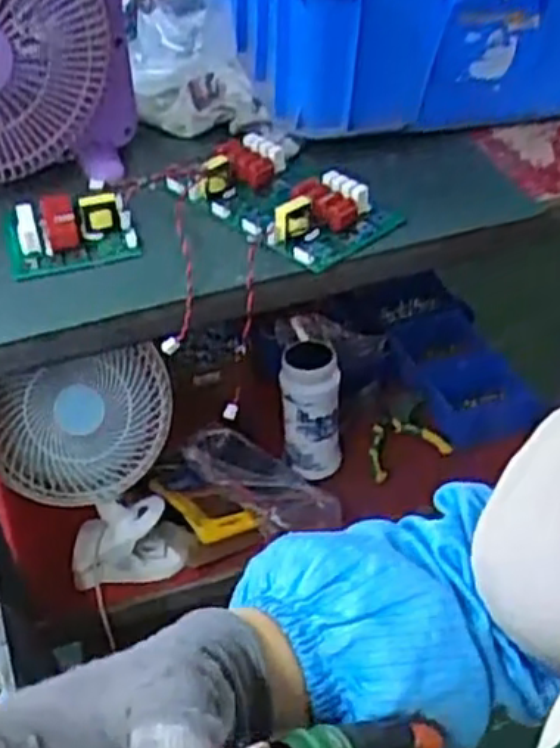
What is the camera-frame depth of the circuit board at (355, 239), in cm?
84.8
